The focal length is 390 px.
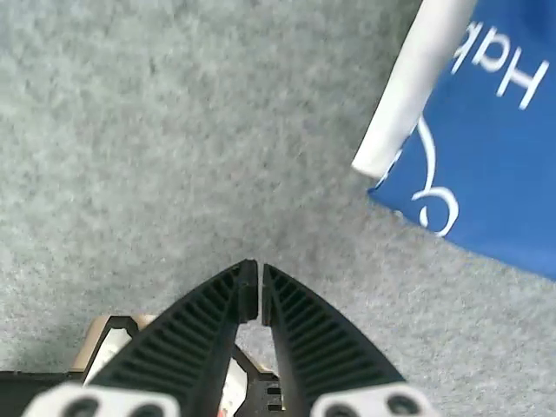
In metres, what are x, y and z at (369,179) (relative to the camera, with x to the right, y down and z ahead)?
(0.045, -0.016, 0.212)

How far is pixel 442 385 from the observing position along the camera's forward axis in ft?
0.916

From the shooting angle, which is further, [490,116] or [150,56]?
[150,56]

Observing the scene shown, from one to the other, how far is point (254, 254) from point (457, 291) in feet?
0.420

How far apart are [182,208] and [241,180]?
39 mm

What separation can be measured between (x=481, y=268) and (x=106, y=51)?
0.236 m

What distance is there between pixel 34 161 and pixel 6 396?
17.7cm

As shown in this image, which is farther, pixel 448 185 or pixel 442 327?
pixel 442 327

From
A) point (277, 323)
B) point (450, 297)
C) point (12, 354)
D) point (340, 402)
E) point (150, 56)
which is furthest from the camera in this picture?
point (12, 354)

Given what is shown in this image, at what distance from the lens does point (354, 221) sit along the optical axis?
22.3 cm

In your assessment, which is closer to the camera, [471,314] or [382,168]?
[382,168]

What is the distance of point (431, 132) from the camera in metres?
0.167

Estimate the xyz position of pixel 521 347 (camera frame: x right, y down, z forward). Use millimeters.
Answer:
(158, 93, 263)

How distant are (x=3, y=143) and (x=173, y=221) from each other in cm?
9.7

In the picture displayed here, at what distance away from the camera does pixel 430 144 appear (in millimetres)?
168

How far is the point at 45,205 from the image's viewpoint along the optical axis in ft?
0.733

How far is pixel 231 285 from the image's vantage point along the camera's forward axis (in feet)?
0.397

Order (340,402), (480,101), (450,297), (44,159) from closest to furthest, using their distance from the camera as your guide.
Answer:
1. (340,402)
2. (480,101)
3. (44,159)
4. (450,297)

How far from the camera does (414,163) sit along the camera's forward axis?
173 millimetres

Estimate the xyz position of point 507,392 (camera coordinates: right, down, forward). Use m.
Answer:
(0.159, 0.131, 0.281)

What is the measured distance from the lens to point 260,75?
7.47 inches

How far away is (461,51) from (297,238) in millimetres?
125

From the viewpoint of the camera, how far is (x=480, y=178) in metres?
0.174
